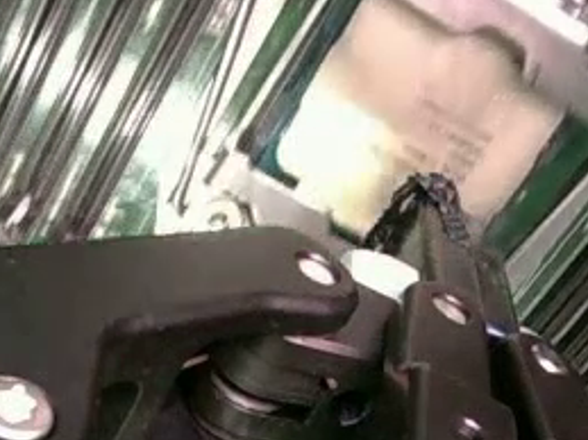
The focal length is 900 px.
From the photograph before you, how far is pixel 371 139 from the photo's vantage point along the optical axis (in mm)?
169

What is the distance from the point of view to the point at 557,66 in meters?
0.165

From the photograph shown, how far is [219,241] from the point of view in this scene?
11.4 cm

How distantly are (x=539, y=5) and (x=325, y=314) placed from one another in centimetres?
8.0

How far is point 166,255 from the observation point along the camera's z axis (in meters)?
0.105

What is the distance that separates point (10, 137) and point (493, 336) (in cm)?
9.9

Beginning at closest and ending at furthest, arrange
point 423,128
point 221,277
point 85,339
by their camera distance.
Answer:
point 85,339, point 221,277, point 423,128

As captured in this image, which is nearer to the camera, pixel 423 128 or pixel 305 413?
pixel 305 413

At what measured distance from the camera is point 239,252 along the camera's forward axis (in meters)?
0.112

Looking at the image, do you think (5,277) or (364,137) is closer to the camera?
(5,277)

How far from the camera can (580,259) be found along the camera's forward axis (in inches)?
7.20

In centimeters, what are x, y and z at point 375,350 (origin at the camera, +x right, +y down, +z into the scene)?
(1.1, 1.7, 11.7)

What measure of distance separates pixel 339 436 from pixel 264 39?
81 mm

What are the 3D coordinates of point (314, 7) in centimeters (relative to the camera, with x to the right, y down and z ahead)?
(0.4, -3.8, 16.6)

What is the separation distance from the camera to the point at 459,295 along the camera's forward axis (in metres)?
0.134

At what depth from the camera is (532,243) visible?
0.597 ft

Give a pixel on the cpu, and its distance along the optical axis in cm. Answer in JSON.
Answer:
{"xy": [398, 114], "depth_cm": 16.7}

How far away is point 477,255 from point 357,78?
0.126 feet
